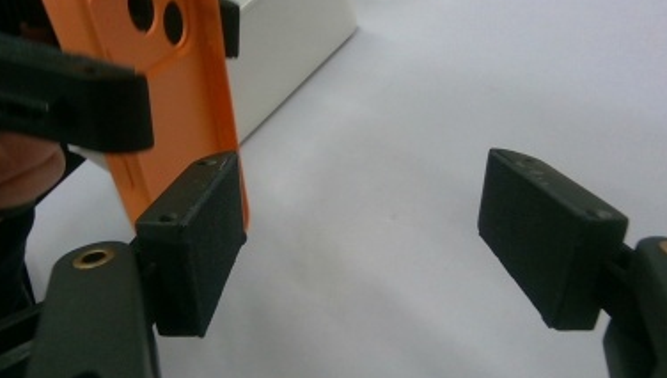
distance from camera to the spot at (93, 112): 94 mm
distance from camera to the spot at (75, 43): 134 mm
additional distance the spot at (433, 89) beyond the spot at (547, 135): 66 mm
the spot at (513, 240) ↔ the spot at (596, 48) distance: 237 mm
